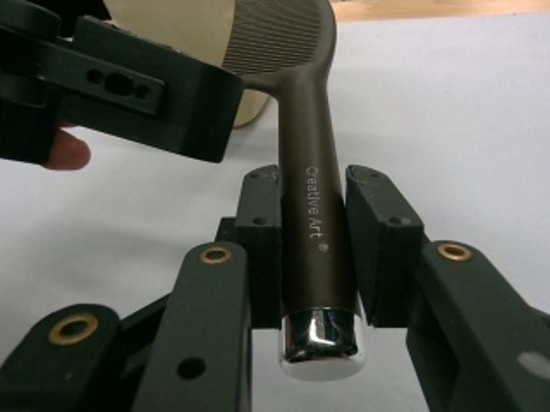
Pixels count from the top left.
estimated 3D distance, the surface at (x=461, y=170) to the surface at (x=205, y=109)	7.0in
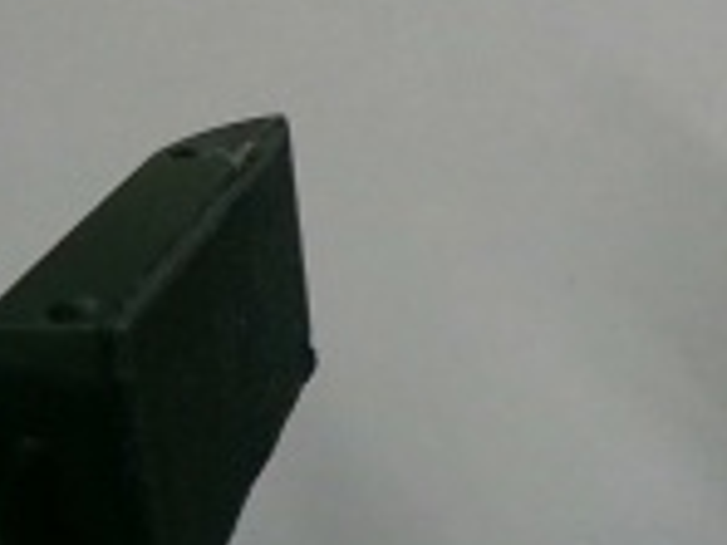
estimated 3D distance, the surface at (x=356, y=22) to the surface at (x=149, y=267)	5.1in
